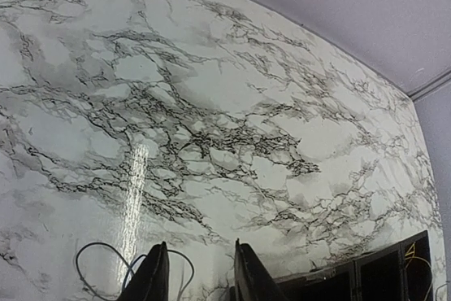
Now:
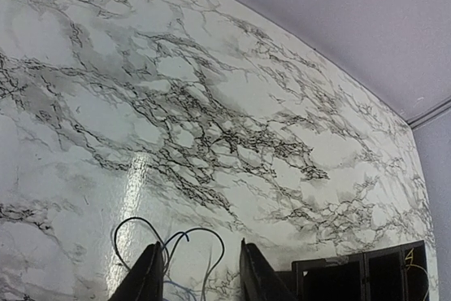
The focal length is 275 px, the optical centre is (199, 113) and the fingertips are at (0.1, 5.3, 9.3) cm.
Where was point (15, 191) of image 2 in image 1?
out of view
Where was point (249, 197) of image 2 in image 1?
[225, 205]
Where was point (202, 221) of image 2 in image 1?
[172, 237]
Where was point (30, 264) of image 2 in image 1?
[0, 294]
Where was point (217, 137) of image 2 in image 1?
[185, 142]
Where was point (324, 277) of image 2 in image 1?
[312, 292]
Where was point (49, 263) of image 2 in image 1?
[18, 293]
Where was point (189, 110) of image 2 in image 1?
[152, 115]
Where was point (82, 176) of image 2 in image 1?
[40, 202]
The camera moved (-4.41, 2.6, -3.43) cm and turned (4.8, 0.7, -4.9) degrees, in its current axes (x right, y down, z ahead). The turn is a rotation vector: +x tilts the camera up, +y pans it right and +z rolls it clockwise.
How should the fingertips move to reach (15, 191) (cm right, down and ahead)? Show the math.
Same point in image 1: out of view, so can't triangulate
Estimated depth ~ 19.7 cm
Right of the camera ~ -16.2 cm
Down from the camera ~ 6.8 cm
Offset = (right, down, depth) - fingertips = (-16.2, 6.8, 19.7) - (0.1, 5.3, 9.3) = (-16.3, 1.5, 10.4) cm
Would closing now pinch that exact spot? no
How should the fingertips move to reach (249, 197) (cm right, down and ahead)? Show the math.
Same point in image 1: (225, 205)
Lens distortion: small
With the camera's turn undone = (225, 205) rotated by (-4.8, -0.7, 4.9) degrees = (213, 233)
Disparity in x = 213 - 249 = -36 px
Pixels from centre = 213 - 199 = 14 px
Depth = (focal length * move right - pixels from centre * move ahead) / disparity = (275 * (-4.41) - 14 * (-3.43)) / (-36) = (-1212.75 - (-48.02)) / (-36) = -1164.73 / (-36) = 32.4 cm
Right of the camera ~ 6.2 cm
Down from the camera ~ 10.3 cm
Offset = (right, down, depth) - fingertips = (6.2, 10.3, 32.4) - (0.1, 5.3, 9.3) = (6.1, 5.0, 23.1) cm
Would closing now pinch that exact spot? no
